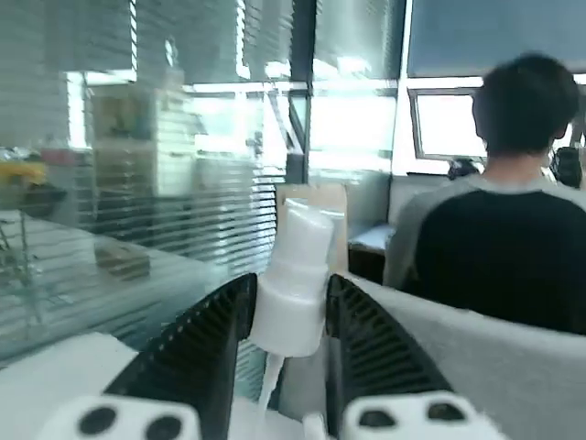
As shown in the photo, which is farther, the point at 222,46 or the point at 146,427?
the point at 222,46

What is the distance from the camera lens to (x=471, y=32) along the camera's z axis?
2073 mm

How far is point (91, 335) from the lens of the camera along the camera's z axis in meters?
0.681

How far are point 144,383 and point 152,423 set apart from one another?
0.014 metres

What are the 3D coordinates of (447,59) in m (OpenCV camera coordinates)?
(0.752, -0.829, 2.134)

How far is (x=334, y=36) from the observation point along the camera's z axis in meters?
1.334

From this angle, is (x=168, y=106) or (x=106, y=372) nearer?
(x=106, y=372)

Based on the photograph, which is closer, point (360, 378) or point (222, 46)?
point (360, 378)

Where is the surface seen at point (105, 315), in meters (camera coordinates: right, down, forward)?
(-0.334, 0.163, 0.710)

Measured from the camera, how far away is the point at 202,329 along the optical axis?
0.100 m

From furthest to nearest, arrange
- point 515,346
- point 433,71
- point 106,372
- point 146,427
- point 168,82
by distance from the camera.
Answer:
point 433,71 → point 168,82 → point 106,372 → point 515,346 → point 146,427

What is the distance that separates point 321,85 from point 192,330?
1.272 meters

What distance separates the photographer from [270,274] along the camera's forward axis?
133mm

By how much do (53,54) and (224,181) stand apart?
0.408 m

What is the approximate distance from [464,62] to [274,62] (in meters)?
1.423

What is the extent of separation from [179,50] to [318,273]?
801mm

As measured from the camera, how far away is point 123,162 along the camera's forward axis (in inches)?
28.57

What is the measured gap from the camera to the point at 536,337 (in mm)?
431

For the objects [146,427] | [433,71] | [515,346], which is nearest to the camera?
[146,427]

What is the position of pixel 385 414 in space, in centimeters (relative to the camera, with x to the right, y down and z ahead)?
(1.5, 3.4, 7.2)

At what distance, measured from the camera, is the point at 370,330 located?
0.099 m

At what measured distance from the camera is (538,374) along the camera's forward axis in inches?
17.14

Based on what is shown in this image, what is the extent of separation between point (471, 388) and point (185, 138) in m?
0.666
